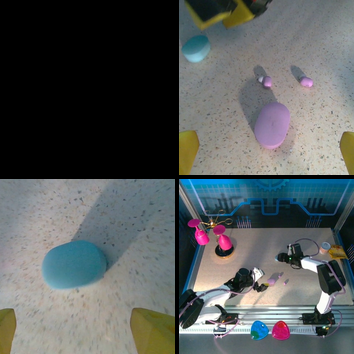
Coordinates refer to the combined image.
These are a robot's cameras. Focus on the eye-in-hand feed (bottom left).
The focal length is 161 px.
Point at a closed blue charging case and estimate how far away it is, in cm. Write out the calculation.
Pixel: (74, 264)
Endpoints: (68, 242), (79, 286)
Apparent size = √((79 - 68)² + (286 - 242)²) = 45 px
Physical size ≈ 4.0 cm
Distance from the camera = focal length × physical size / apparent size = 161 × 4.0 / 45 = 14.3 cm
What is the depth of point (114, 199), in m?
0.15
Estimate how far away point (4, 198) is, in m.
0.24
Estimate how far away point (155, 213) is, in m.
0.13
